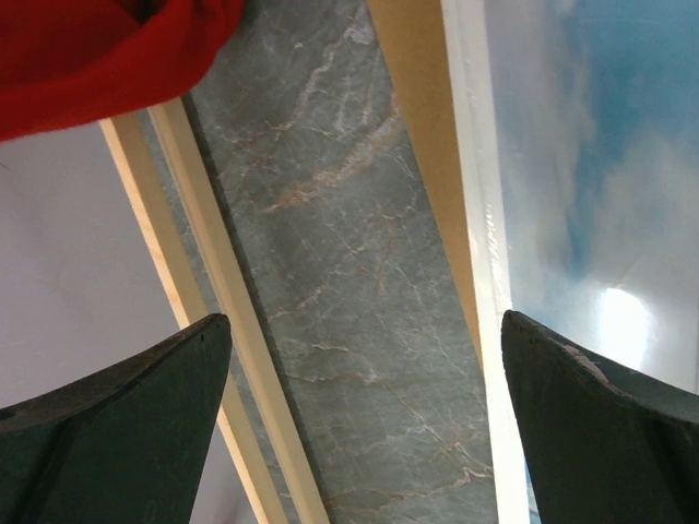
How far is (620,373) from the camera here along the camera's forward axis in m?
0.091

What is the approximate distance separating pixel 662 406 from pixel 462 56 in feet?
0.423

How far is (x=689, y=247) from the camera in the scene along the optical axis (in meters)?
0.141

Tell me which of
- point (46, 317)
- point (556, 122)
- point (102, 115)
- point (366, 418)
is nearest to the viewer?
point (102, 115)

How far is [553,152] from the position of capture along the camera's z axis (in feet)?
0.506

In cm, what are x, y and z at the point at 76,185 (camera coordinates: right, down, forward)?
(-17.5, -5.0, 31.0)

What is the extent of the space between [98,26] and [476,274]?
0.480 feet

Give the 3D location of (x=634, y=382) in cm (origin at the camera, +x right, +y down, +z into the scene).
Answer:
(5.4, 2.3, 8.6)

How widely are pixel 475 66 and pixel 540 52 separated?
2.2 centimetres

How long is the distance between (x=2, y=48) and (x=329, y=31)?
114mm

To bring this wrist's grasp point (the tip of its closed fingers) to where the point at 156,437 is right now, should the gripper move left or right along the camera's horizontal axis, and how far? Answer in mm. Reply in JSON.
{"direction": "left", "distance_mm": 44}

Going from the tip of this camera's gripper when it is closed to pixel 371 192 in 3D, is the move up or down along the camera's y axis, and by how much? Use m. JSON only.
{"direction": "up", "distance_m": 0.049}

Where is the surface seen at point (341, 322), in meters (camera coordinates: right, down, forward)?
(-0.004, 0.031, 0.243)

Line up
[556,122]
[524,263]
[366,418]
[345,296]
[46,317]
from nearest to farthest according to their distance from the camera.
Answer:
[556,122] → [524,263] → [345,296] → [366,418] → [46,317]

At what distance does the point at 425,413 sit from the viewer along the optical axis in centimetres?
23.3

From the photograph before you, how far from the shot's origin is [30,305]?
0.948 ft

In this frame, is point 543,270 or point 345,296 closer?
point 543,270

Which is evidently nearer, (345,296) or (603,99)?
(603,99)

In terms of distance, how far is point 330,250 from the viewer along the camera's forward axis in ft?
0.756

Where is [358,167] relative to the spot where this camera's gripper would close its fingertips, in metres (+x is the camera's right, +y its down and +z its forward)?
(0.000, -0.060, 0.054)

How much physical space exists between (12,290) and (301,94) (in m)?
0.212

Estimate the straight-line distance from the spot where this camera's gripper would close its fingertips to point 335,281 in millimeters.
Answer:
87

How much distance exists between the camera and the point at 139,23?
0.145 m

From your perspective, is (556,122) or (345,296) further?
(345,296)

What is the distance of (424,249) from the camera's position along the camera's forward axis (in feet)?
0.652

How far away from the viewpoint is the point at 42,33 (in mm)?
119

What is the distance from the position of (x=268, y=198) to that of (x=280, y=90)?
0.054 m
